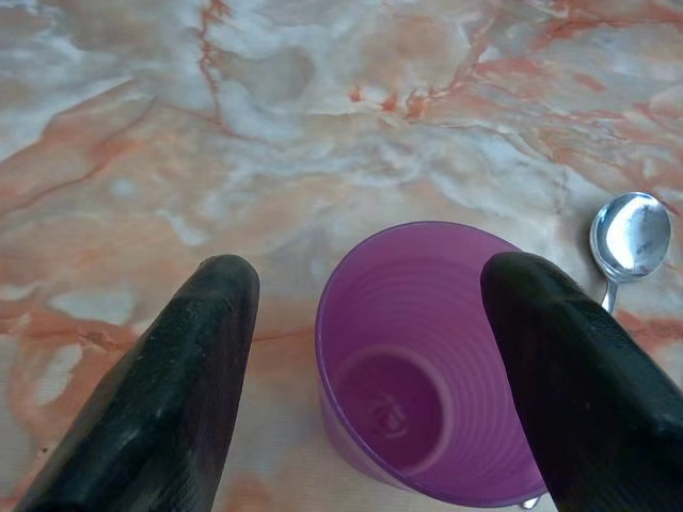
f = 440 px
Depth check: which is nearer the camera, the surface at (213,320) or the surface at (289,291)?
The surface at (213,320)
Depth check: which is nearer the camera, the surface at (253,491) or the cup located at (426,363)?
The surface at (253,491)
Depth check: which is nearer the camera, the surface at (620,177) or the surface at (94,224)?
The surface at (94,224)
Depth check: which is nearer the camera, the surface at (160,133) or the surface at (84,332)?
The surface at (84,332)
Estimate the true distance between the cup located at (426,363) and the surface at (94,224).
Around 0.175 m
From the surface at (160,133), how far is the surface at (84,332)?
Around 0.125 m
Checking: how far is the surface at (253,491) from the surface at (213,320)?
Around 0.118 m
